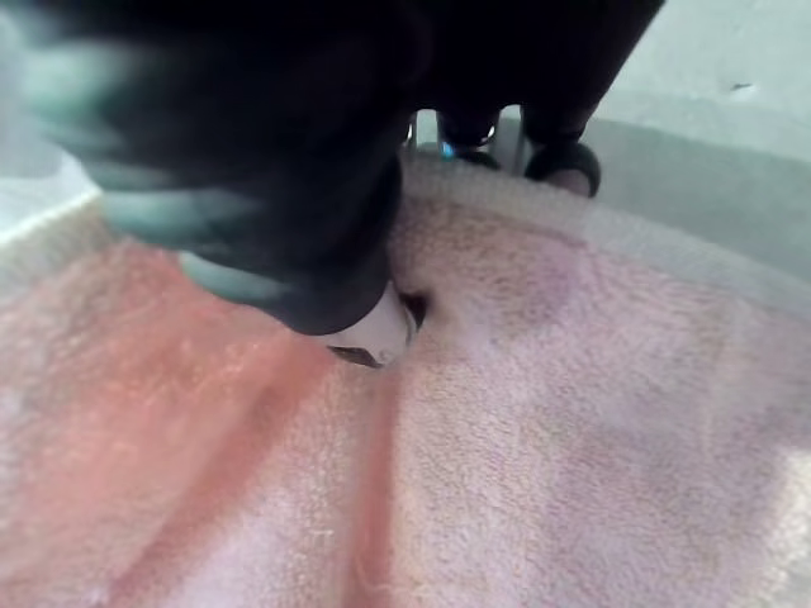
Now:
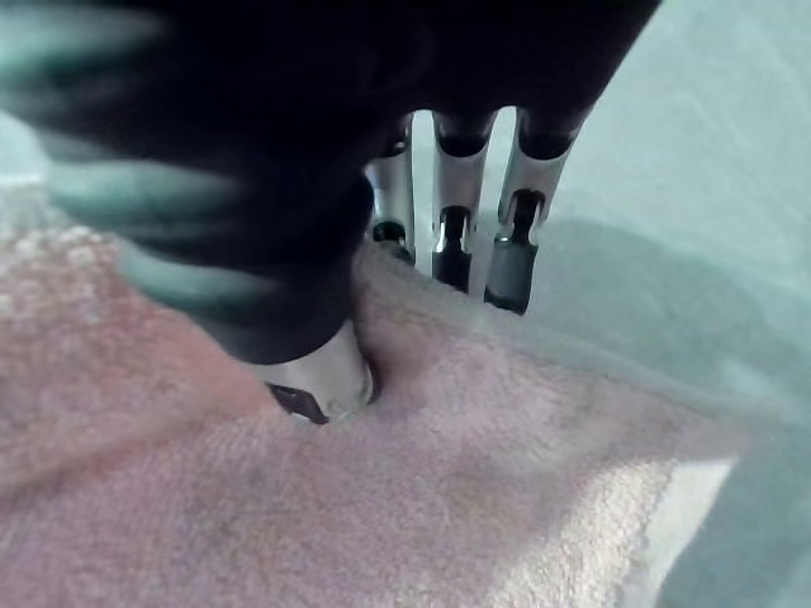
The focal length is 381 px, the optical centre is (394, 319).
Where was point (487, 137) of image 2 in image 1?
moved
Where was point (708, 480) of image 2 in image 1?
out of view
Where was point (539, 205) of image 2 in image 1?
moved
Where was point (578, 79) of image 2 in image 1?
on the gripper
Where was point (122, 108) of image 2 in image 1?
on the gripper
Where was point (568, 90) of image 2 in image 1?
on the gripper
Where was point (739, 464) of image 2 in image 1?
out of view
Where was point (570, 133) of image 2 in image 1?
on the gripper
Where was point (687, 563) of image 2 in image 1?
out of view
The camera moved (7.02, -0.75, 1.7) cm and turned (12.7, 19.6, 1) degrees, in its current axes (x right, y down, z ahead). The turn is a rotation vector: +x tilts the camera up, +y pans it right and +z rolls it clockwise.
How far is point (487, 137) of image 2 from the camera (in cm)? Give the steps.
In image 1: it moved, so can't triangulate
Estimated depth ≈ 10.9 cm
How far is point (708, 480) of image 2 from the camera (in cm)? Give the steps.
In image 1: out of view, so can't triangulate
Estimated depth ≈ 15.5 cm
